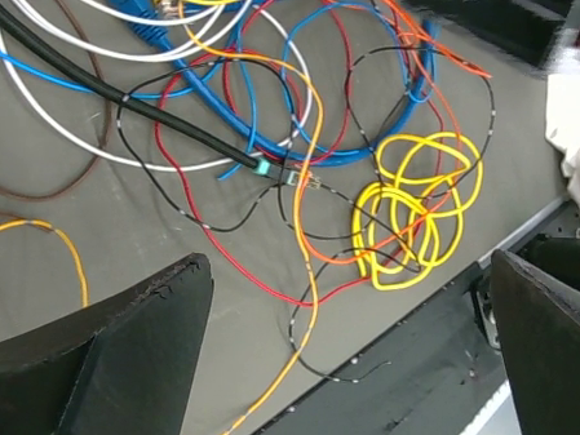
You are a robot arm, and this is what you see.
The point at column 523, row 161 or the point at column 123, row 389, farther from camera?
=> The point at column 523, row 161.
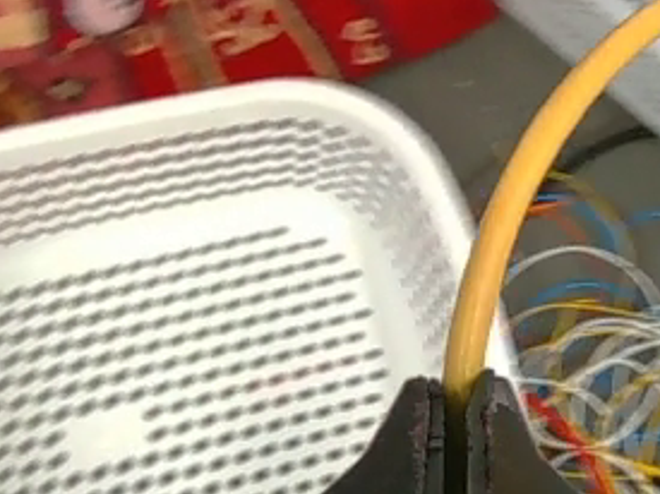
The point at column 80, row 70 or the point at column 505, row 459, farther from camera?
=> The point at column 80, row 70.
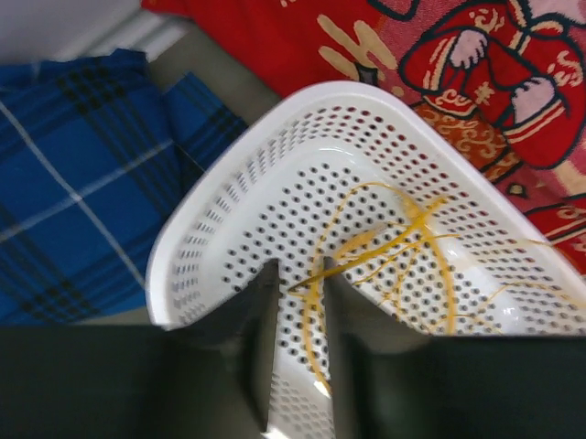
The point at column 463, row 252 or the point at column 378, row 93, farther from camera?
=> The point at column 463, row 252.
